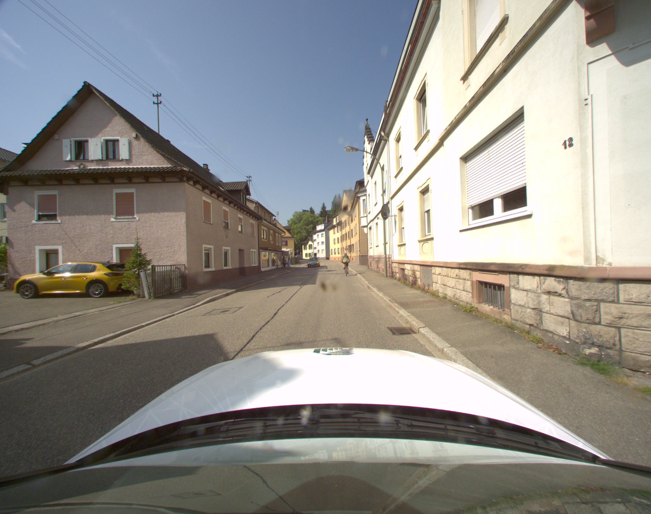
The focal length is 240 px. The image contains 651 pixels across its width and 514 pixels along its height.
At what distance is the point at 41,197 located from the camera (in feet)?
38.7

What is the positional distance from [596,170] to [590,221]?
2.05 ft

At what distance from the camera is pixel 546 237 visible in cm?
360

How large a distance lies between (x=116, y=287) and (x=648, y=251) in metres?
14.5

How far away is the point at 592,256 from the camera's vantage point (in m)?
3.06

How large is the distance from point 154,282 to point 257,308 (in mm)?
5296

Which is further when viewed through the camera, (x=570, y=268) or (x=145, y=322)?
(x=145, y=322)

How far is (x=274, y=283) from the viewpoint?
605 inches

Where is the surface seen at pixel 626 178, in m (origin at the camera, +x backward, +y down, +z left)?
(-2.86, -0.89, -3.47)

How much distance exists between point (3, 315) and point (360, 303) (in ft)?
33.6

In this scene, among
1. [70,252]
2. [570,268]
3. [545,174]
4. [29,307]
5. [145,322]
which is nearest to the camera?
[570,268]

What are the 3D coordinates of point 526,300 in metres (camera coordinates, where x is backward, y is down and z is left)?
(-3.97, 0.72, -3.20)

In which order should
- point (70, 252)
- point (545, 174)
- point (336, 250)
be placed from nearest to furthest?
point (545, 174) < point (70, 252) < point (336, 250)

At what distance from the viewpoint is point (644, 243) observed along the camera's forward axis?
2.77m

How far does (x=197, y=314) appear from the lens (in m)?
7.42

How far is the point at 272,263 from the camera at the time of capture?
34.3 metres

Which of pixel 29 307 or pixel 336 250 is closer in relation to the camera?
pixel 29 307

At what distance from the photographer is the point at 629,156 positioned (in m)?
2.85

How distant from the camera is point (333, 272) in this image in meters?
21.9

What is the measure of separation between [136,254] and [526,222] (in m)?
12.7

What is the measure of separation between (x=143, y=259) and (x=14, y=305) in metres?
3.80

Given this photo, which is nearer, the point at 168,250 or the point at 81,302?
the point at 81,302

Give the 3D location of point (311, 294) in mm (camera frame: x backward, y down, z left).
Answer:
(-9842, 1535, 754)
